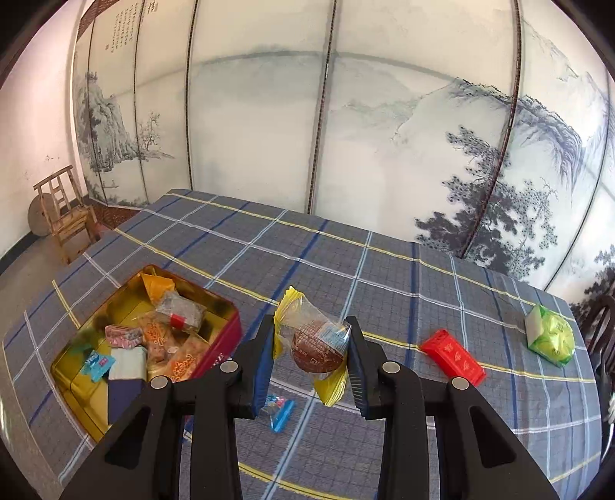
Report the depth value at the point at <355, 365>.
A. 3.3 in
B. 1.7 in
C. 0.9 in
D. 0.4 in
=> A
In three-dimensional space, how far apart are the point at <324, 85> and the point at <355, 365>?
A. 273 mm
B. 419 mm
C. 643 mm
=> C
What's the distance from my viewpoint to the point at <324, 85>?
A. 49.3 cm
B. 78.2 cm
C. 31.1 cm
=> A
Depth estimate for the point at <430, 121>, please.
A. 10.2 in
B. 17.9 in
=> B
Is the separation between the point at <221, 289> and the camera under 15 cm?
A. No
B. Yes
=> A
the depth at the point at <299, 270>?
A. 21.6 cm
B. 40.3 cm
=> B
